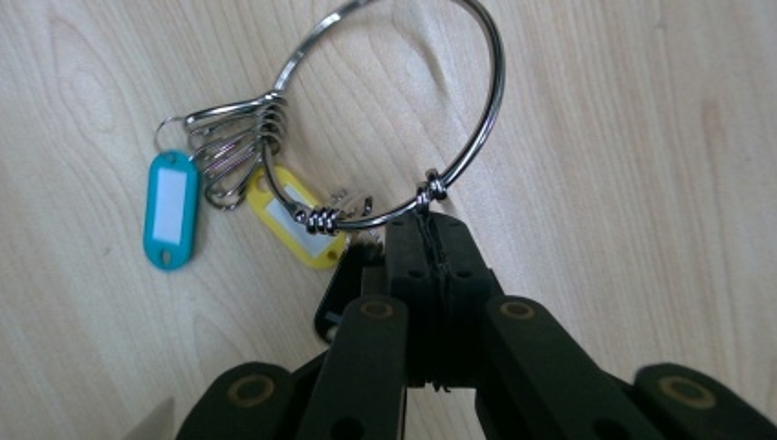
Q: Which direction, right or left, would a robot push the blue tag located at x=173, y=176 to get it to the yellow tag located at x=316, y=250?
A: Right.
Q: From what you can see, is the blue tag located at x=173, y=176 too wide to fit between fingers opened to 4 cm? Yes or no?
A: No.
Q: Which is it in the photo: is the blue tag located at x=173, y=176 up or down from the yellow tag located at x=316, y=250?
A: Up.
